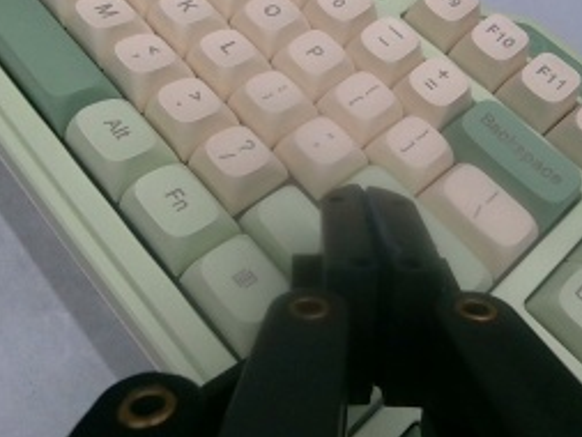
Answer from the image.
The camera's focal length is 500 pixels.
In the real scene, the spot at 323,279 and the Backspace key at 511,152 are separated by 69 millimeters, point to point.
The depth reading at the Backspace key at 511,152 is 123 millimeters.
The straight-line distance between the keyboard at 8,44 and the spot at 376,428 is 123 millimeters.
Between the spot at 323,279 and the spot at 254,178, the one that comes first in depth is the spot at 323,279.
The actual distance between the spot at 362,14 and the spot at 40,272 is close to 110 millimeters.
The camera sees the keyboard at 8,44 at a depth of 127 millimeters.
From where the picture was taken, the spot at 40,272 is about 127 millimeters away.
